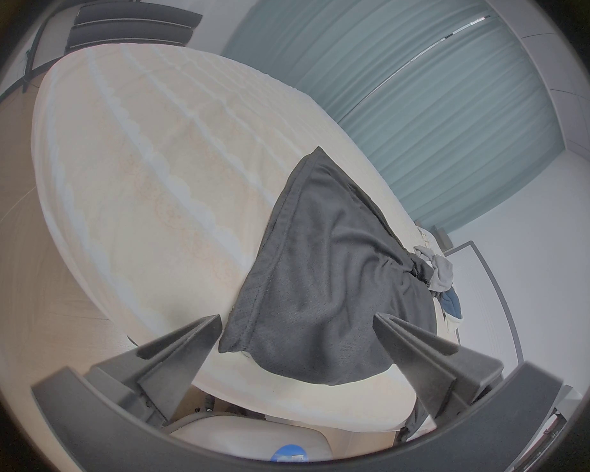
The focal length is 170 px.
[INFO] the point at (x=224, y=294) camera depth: 96 mm.
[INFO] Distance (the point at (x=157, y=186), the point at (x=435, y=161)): 1884 mm.
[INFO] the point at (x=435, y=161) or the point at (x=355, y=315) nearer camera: The point at (x=355, y=315).
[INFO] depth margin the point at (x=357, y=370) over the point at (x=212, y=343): 49 mm.
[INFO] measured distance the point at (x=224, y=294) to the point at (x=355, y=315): 134 mm.
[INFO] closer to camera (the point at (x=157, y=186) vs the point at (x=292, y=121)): The point at (x=157, y=186).
